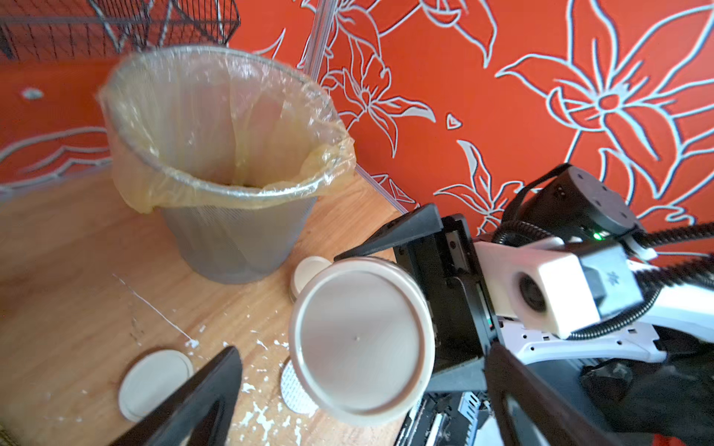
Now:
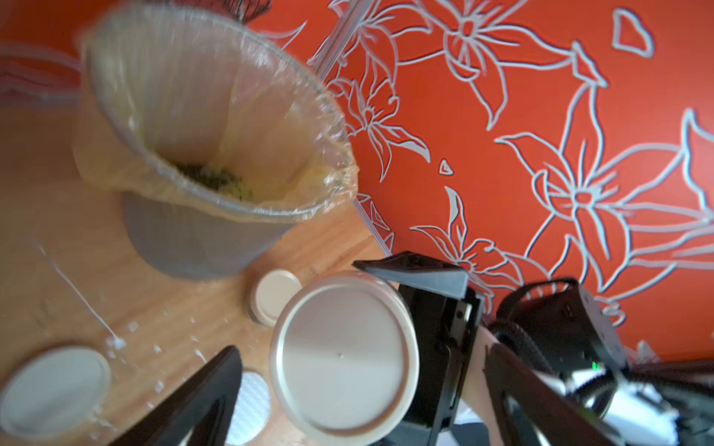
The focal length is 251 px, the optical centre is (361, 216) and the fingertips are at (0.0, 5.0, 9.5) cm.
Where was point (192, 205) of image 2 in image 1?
[211, 202]
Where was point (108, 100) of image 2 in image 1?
[127, 134]
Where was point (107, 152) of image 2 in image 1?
[137, 176]
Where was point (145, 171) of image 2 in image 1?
[166, 182]
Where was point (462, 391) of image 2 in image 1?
[493, 307]
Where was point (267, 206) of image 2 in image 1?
[271, 187]
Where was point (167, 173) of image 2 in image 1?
[183, 178]
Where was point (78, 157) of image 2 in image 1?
[120, 189]
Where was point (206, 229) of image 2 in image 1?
[233, 227]
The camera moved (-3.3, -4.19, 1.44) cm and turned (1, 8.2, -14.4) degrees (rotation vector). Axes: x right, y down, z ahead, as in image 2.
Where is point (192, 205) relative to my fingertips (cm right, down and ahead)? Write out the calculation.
In image 1: (211, 202)
Lens distortion: small
Without the rotation = (211, 202) rotated by (-1, -8.2, 14.4) degrees = (167, 160)
Shift in y = 160 - 205 = -45 px
Pixels from centre = 160 - 216 = -56 px
Depth = (focal length * move down - pixels from centre * move ahead) / shift = (251 * (-4.19) - (-56) * 1.44) / (-45) = (-1051.69 - (-80.64)) / (-45) = -971.05 / (-45) = 21.6 cm
Right of the camera = (x - centre x) * depth / focal length = (192 - 361) * 21.6 / 251 = -14.5 cm
Down from the camera = (y - centre y) * depth / focal length = (205 - 216) * 21.6 / 251 = -0.9 cm
From the fingertips = (right, down, depth) - fingertips = (-14.5, -0.9, 21.6) - (0.0, 5.0, 9.5) = (-14.5, -5.9, 12.1) cm
Is that point where the fingertips would close? no
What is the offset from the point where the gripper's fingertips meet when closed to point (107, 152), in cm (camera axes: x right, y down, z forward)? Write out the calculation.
In image 1: (137, 176)
Lens distortion: small
Without the rotation = (137, 176) rotated by (-1, -8.2, 14.4) degrees = (85, 107)
Shift in y = 107 - 152 = -45 px
Pixels from centre = 107 - 216 = -109 px
Depth = (focal length * move down - pixels from centre * move ahead) / shift = (251 * (-4.19) - (-109) * 1.44) / (-45) = (-1051.69 - (-156.96)) / (-45) = -894.73 / (-45) = 19.9 cm
Right of the camera ~ -20.2 cm
Down from the camera ~ -4.7 cm
From the fingertips = (right, down, depth) - fingertips = (-20.2, -4.7, 19.9) - (0.0, 5.0, 9.5) = (-20.2, -9.7, 10.4) cm
Is that point where the fingertips would close? no
